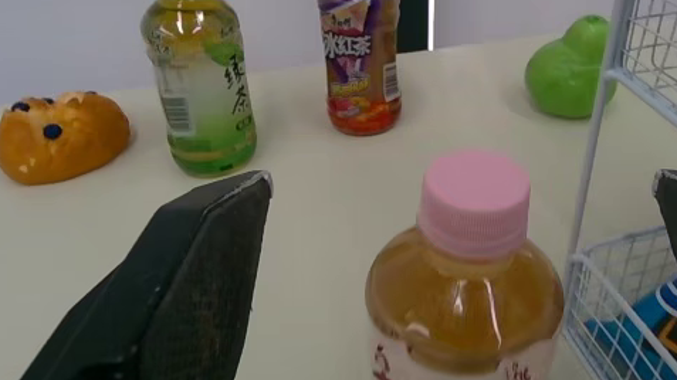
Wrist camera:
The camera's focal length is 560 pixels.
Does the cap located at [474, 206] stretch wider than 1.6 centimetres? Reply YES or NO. YES
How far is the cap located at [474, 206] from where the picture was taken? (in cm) 14.4 centimetres
